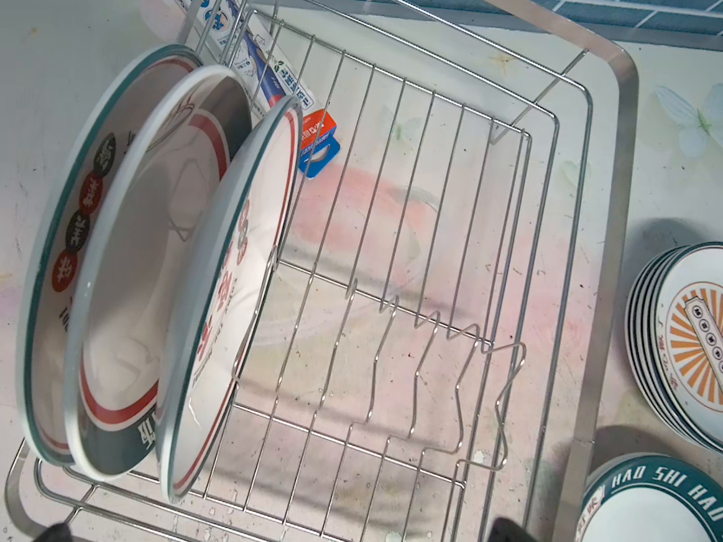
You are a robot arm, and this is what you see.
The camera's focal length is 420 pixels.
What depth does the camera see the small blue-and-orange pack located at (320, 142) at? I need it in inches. 14.8 inches
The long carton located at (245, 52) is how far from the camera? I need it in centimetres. 36.6 centimetres
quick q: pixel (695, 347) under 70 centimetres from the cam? yes
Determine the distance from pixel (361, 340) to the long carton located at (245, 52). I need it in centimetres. 25.7 centimetres
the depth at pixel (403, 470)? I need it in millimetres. 351 millimetres
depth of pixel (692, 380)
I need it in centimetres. 43.9 centimetres
